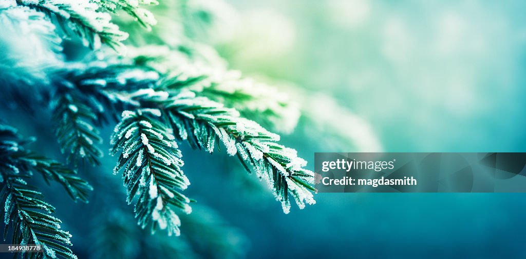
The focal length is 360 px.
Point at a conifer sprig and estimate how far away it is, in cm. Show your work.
Pixel: (242, 144)
Edges: (170, 98), (313, 191)
Apparent size = √((313 - 170)² + (191 - 98)²) = 171 px
True size ≈ 9.5 cm
Depth = focal length × true size / apparent size = 360 × 9.5 / 171 = 20.0 cm
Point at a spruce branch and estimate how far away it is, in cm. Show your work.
Pixel: (218, 84)
Edges: (130, 49), (297, 119)
Apparent size = √((297 - 130)² + (119 - 49)²) = 181 px
True size ≈ 13.8 cm
Depth = focal length × true size / apparent size = 360 × 13.8 / 181 = 27.4 cm
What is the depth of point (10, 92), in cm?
26.0
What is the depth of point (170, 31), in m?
0.381
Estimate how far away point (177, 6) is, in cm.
39.1
